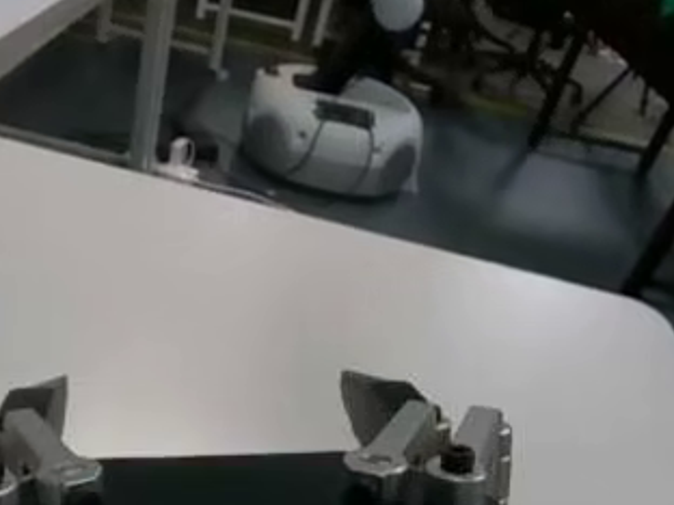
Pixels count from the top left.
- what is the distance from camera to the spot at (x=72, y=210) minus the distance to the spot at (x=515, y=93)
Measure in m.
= -3.30
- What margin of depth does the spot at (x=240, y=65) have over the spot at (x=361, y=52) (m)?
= 0.83
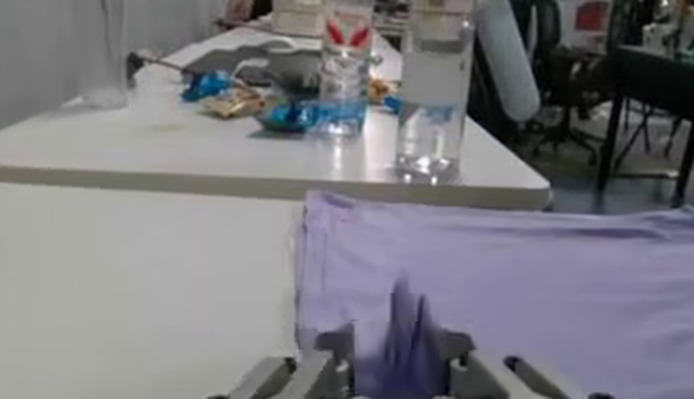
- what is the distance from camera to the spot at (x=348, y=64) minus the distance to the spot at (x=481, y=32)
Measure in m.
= -1.40
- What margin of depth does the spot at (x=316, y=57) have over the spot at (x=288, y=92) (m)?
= 0.52
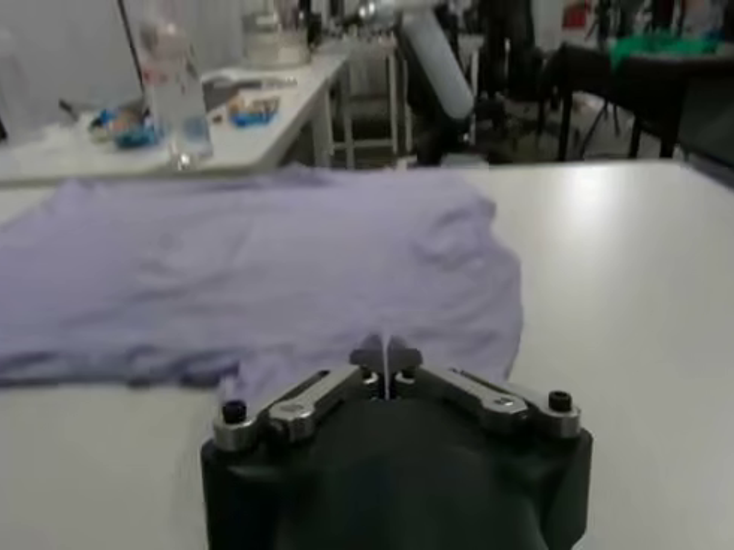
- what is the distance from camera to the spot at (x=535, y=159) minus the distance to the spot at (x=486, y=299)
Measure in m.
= 3.04
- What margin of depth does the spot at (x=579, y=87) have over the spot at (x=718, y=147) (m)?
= 0.41
